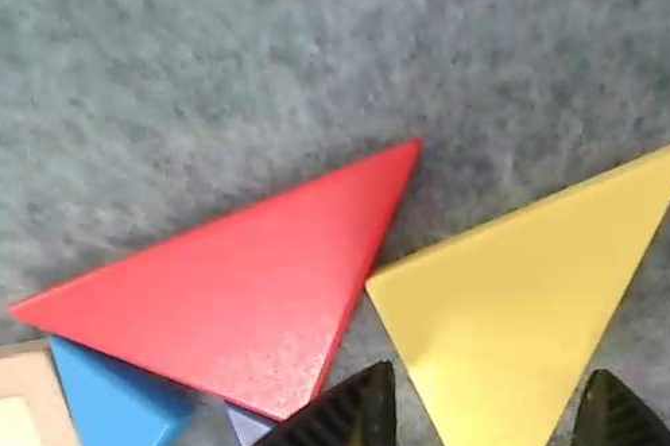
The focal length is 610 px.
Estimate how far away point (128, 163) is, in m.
0.134
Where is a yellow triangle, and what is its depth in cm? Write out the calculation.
Location: (523, 315)
Opposite edges: (418, 250), (598, 343)
Size in pixels = √((598 - 418)² + (343 - 250)²) = 203 px
Actual size ≈ 4.2 cm
Depth = focal length · actual size / size in pixels = 610 · 4.2 / 203 = 12.6 cm
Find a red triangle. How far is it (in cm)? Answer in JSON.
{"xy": [255, 290], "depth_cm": 13.0}
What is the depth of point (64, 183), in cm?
13.6
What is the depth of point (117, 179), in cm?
13.5
